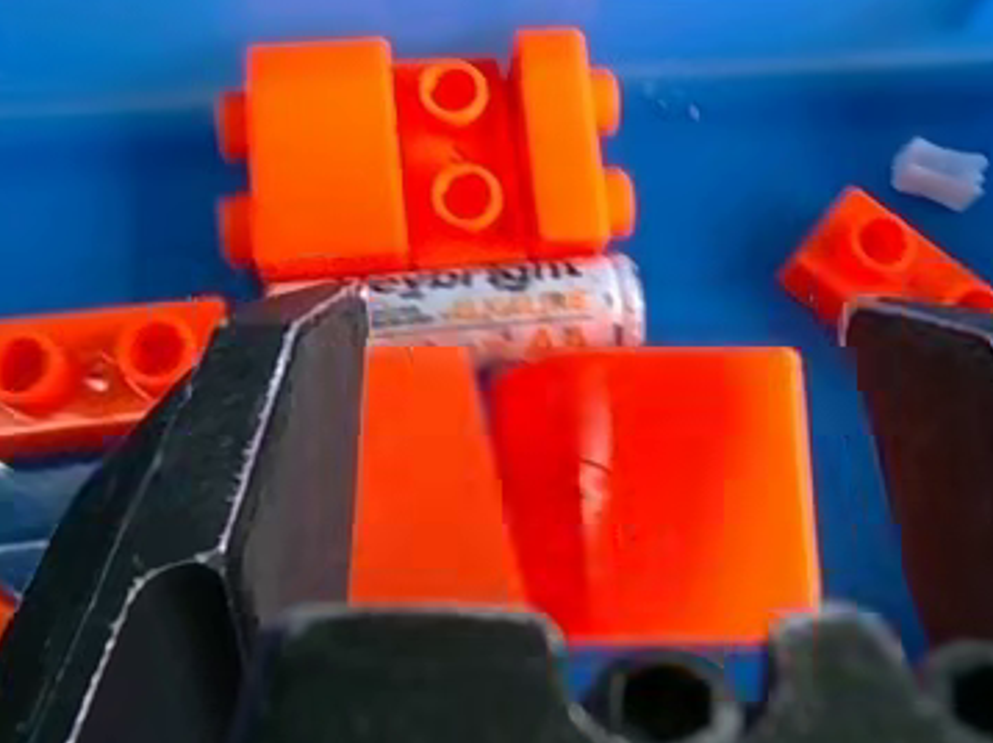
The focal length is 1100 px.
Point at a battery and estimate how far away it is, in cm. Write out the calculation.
Pixel: (511, 314)
Edges: (500, 267), (508, 361)
Span in pixels = sqrt((508 - 500)**2 + (361 - 267)**2) = 94 px
True span ~ 1.2 cm
Distance = focal length * true span / span in pixels = 1100 * 1.2 / 94 = 14.0 cm
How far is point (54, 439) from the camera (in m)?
0.132
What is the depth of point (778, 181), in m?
0.163
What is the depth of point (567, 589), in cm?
12.0
